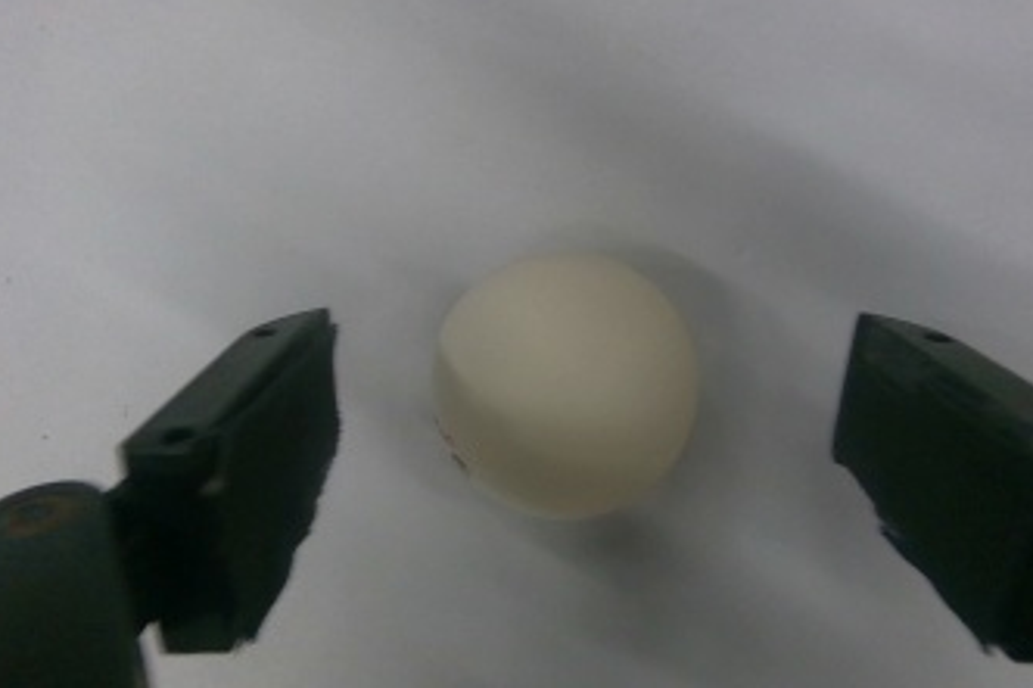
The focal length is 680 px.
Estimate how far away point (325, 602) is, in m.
0.13
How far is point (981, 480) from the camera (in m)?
0.07
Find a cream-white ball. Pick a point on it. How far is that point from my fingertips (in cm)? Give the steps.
Where the fingertips would meet: pixel (572, 353), depth ≈ 11.2 cm
Cream-white ball: pixel (567, 387), depth ≈ 8.9 cm
Ahead = object depth − fingertip depth = 8.9 − 11.2 = -2.3 cm
Right of the fingertips ≈ -0.2 cm
Down from the fingertips ≈ 0.3 cm
Distance = √(ahead² + right² + down²) = √((-2.3)² + (-0.2)² + 0.3²) = 2.3 cm
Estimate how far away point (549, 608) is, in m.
0.12
